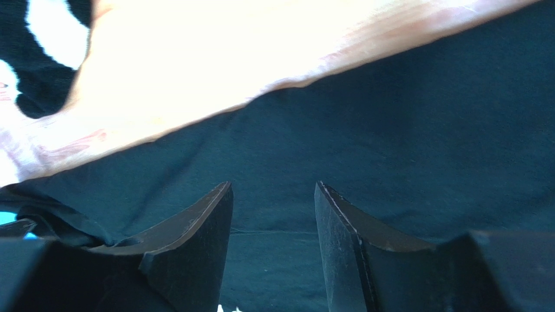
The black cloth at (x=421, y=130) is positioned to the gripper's right.
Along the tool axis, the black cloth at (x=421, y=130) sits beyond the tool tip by 36 mm.
